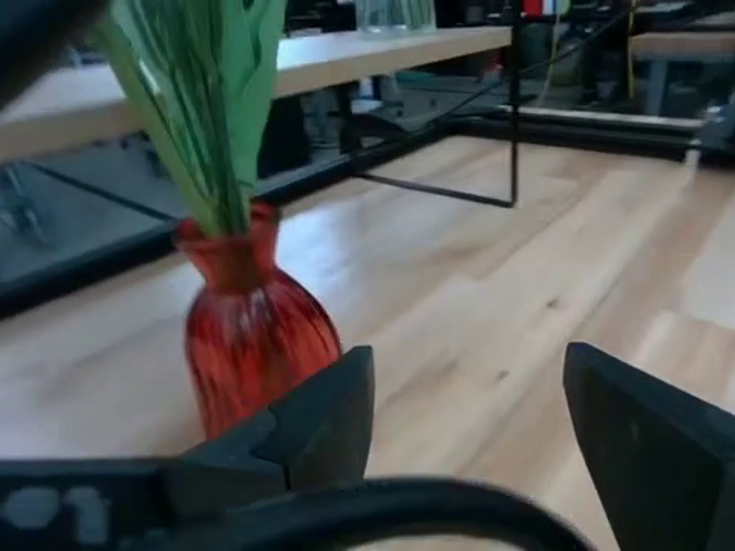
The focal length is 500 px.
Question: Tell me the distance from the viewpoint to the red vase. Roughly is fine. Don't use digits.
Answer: Seventeen centimetres.

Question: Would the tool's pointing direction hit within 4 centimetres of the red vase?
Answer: No.

